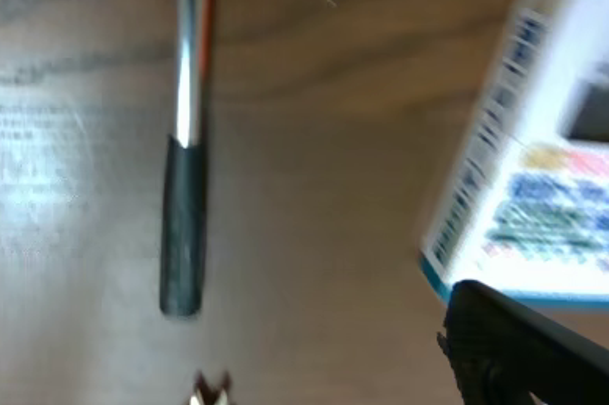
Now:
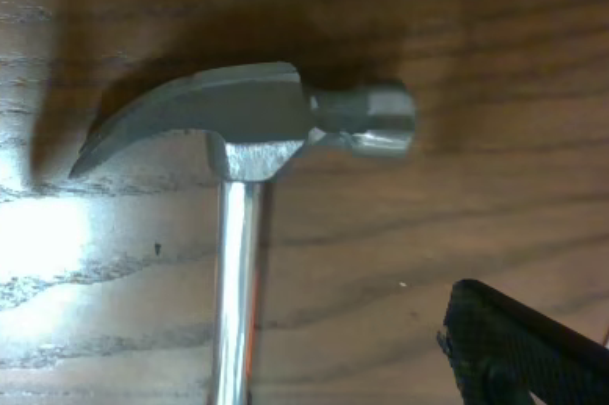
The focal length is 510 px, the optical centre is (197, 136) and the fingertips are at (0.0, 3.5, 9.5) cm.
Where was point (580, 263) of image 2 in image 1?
out of view
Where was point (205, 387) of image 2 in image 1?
[169, 104]
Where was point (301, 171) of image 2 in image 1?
out of view
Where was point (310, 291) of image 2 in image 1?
[254, 7]
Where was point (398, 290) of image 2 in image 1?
[327, 7]
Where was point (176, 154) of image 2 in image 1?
out of view
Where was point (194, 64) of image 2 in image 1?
out of view
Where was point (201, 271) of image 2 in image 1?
out of view
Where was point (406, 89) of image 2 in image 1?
out of view
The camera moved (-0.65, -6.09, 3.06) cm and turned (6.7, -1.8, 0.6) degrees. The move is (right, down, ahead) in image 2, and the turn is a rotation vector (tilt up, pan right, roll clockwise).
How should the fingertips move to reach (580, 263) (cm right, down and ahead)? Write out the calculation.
Match in image 1: out of view, so can't triangulate
Depth by eye ≈ 12.6 cm
Right of the camera ≈ 9.6 cm
Down from the camera ≈ 3.2 cm
Offset = (right, down, depth) − fingertips = (9.6, 3.2, 12.6) − (0.0, 3.5, 9.5) = (9.6, -0.3, 3.1) cm
Between the fingers? no
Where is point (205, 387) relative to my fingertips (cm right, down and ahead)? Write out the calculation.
Match in image 1: (169, 104)
Lens distortion: small
Without the rotation = (169, 104) rotated by (-6.7, 1.8, -0.6) degrees = (185, 164)
Disparity in y = 164 − 387 = -223 px
Pixels from centre = 164 − 136 = 28 px
Depth = (focal length × move down − pixels from centre × move ahead) / disparity = (510 × (-6.09) − 28 × 3.06) / (-223) = (-3105.9 − 85.68) / (-223) = -3191.58 / (-223) = 14.3 cm
Right of the camera = (x − centre x) × depth / focal length = (205 − 197) × 14.3 / 510 = 0.2 cm
Down from the camera = (y − centre y) × depth / focal length = (387 − 136) × 14.3 / 510 = 7.0 cm
Offset = (right, down, depth) − fingertips = (0.2, 7.0, 14.3) − (0.0, 3.5, 9.5) = (0.2, 3.5, 4.8) cm
Between the fingers? no
